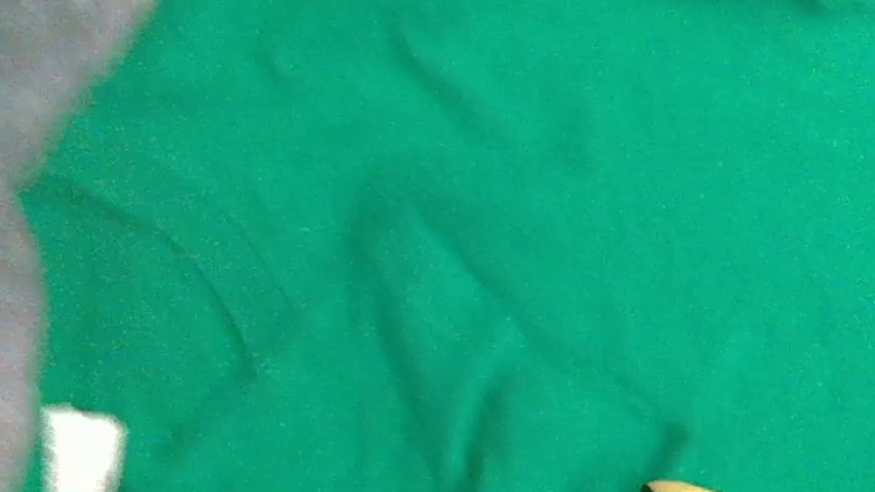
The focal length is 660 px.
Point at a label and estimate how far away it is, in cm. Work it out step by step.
Pixel: (82, 461)
Edge pixels: (42, 463), (124, 463)
Size in the image = 124 - 42 = 82 px
Real size: about 2.6 cm
Distance = focal length * real size / size in the image = 660 * 2.6 / 82 = 20.9 cm
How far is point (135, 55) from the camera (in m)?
0.221
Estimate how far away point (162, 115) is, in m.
0.221
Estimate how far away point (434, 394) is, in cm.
23.3
